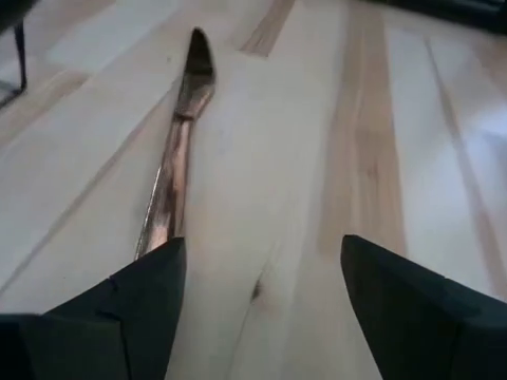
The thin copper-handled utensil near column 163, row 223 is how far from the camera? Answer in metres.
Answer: 0.133
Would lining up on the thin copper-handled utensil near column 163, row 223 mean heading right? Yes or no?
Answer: No
